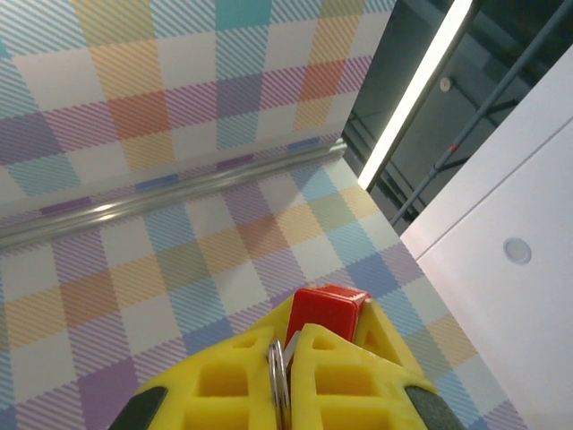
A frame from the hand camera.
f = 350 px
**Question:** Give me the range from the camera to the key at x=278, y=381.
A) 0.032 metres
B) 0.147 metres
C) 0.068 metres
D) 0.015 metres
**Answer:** C

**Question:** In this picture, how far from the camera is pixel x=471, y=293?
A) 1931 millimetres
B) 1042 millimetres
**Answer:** A

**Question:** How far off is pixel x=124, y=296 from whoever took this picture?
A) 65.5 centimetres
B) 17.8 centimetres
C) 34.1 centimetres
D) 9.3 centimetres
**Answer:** A

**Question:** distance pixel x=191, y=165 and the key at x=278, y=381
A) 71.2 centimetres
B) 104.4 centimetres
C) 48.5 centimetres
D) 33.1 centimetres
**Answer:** A

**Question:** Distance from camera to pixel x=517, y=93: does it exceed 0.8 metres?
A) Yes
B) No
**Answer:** A

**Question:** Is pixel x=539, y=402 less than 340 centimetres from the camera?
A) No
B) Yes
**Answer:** B

